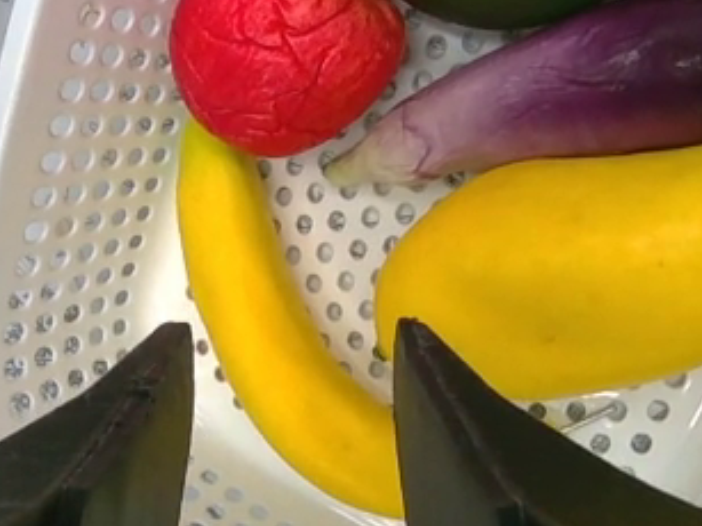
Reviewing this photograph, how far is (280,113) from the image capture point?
0.824 feet

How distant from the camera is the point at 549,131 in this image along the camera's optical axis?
9.59 inches

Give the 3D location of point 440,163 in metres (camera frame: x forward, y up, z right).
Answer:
(0.263, 0.029, 0.026)

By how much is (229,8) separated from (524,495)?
18.8 centimetres

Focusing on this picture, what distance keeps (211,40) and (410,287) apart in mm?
87

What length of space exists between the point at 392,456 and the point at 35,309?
0.12 metres

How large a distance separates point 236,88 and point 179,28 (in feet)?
0.08

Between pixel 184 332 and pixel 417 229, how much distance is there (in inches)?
4.83

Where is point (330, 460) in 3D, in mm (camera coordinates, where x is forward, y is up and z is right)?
(282, -61, -7)

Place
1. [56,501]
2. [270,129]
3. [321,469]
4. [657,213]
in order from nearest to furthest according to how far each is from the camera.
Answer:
1. [56,501]
2. [657,213]
3. [270,129]
4. [321,469]

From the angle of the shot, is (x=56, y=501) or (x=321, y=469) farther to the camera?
(x=321, y=469)

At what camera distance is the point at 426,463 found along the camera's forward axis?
0.357ft

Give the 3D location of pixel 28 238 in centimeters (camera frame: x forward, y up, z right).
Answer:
(27.5, 0.8, -10.1)

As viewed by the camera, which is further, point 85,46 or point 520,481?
point 85,46

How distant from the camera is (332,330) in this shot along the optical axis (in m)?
0.31

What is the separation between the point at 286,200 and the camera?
31.6 centimetres

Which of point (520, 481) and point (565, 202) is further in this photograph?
point (565, 202)

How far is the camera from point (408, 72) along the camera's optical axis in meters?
0.29

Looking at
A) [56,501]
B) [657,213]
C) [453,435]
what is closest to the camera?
[56,501]

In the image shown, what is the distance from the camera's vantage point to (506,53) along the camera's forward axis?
9.81 inches

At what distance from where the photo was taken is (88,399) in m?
0.11

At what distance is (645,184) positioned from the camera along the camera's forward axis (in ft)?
0.75

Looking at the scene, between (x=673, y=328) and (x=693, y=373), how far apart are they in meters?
0.06
